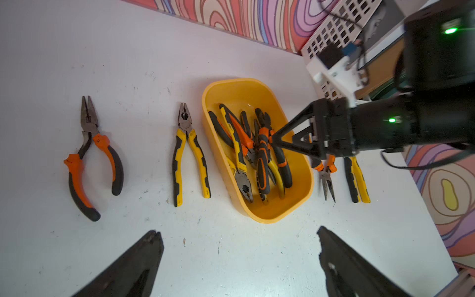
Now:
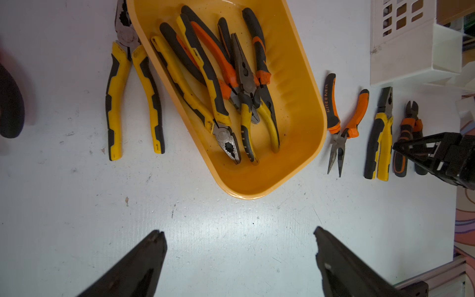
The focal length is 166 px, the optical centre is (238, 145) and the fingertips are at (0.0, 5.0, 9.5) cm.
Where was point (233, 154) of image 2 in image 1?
[248, 194]
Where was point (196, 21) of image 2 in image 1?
[228, 111]
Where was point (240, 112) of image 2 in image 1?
[253, 165]
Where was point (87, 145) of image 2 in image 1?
[156, 199]
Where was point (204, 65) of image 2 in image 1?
[234, 132]
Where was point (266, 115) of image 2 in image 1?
[274, 168]
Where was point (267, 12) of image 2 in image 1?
[267, 106]
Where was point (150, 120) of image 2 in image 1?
[199, 175]
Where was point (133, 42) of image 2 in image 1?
[189, 128]
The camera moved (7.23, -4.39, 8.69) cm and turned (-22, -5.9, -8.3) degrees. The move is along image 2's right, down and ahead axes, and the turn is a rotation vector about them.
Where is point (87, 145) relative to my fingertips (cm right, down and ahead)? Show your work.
In image 1: (156, 199)
Lens distortion: small
Without the rotation = (156, 199) rotated by (22, 5.9, 8.3) degrees = (177, 123)
Disparity in x = 177 - 87 = 90 px
Pixels from centre = 177 - 238 = -61 px
Depth = (focal length * move right - pixels from centre * move ahead) / disparity = (166 * 7.23 - (-61) * 8.69) / 90 = (1200.18 - (-530.09)) / 90 = 1730.27 / 90 = 19.2 cm
Right of the camera = (x - centre x) * depth / focal length = (87 - 238) * 19.2 / 166 = -17.5 cm
Down from the camera = (y - centre y) * depth / focal length = (145 - 145) * 19.2 / 166 = 0.0 cm
From the fingertips = (right, down, depth) - fingertips = (-17.5, 0.0, 19.2) - (0.0, 5.0, 9.5) = (-17.5, -5.0, 9.7) cm
If I closed now, would that point be between the fingertips? no
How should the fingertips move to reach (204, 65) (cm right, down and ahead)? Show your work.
In image 1: (234, 132)
Lens distortion: small
Without the rotation = (234, 132) rotated by (22, 5.9, 8.3) degrees = (259, 63)
Disparity in x = 259 - 204 = 55 px
Pixels from centre = 259 - 238 = 21 px
Depth = (focal length * move right - pixels from centre * move ahead) / disparity = (166 * 7.23 - 21 * 8.69) / 55 = (1200.18 - 182.49) / 55 = 1017.69 / 55 = 18.5 cm
Right of the camera ~ -3.8 cm
Down from the camera ~ -8.4 cm
From the fingertips = (right, down, depth) - fingertips = (-3.8, -8.4, 18.5) - (0.0, 5.0, 9.5) = (-3.8, -13.4, 9.0) cm
If I closed now, would that point be between the fingertips? no
